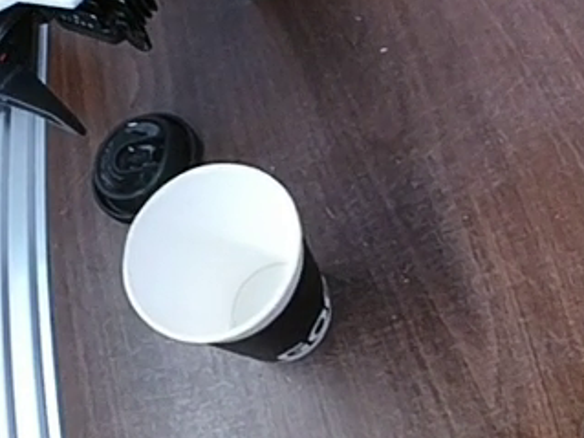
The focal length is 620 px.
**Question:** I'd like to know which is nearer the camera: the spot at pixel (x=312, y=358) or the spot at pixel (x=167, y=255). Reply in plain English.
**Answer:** The nearer to the camera, of the spot at pixel (x=312, y=358) and the spot at pixel (x=167, y=255), is the spot at pixel (x=167, y=255).

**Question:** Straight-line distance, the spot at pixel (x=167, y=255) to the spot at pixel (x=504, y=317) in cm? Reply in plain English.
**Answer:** The segment joining the spot at pixel (x=167, y=255) and the spot at pixel (x=504, y=317) has a length of 18.6 cm.

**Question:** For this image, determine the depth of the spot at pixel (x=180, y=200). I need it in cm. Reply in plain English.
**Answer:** Looking through the camera, the spot at pixel (x=180, y=200) is about 30.4 cm away.

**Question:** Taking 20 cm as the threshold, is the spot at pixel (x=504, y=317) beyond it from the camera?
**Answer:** Yep

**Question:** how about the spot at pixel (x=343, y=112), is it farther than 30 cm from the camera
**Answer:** Yep

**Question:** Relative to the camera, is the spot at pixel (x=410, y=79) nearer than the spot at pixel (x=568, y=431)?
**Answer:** Nope

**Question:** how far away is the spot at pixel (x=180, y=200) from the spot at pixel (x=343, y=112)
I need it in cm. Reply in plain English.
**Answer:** The spot at pixel (x=343, y=112) and the spot at pixel (x=180, y=200) are 16.0 cm apart.

